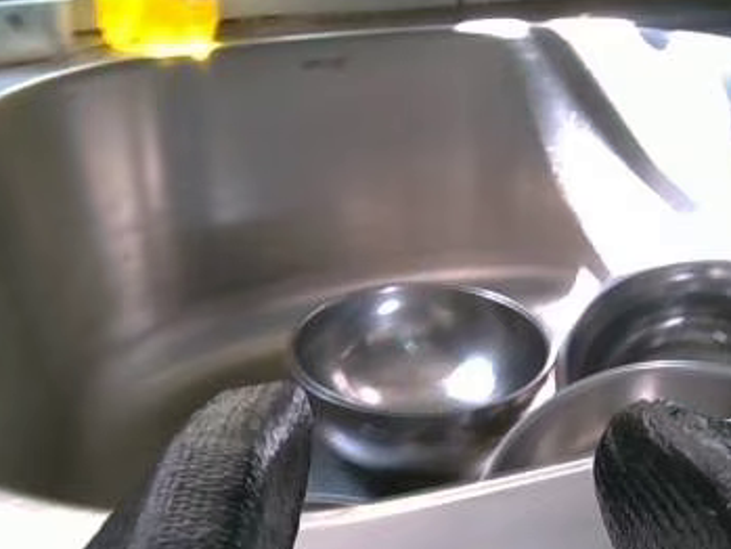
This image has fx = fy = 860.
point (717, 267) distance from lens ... 19.4 inches
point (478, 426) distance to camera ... 17.9 inches
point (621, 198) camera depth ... 23.4 inches
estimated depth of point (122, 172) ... 20.4 inches
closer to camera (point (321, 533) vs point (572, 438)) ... point (321, 533)
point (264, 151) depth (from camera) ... 22.8 inches
